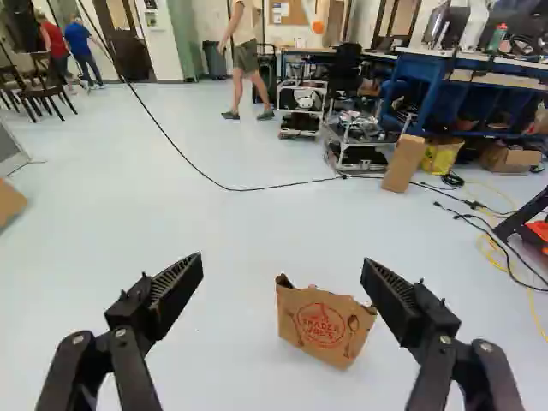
### Estimate the camera's range to the point at (x=253, y=61). Give it in m.
2.86 m

### Estimate the camera's range to the point at (x=449, y=84). Give it in m.
1.68 m

### Estimate the camera's range to the point at (x=212, y=206). Give it in m.
1.62 m

### Estimate the camera's range to the point at (x=295, y=186). Give it in m.
1.88 m

### Estimate the camera's range to the point at (x=370, y=317). Give it in m.
0.68 m

### Estimate the camera's range to the point at (x=460, y=136). Give it in m.
2.05 m

### How far from the camera would you say the point at (x=317, y=54) is? Give it in m.
3.04 m

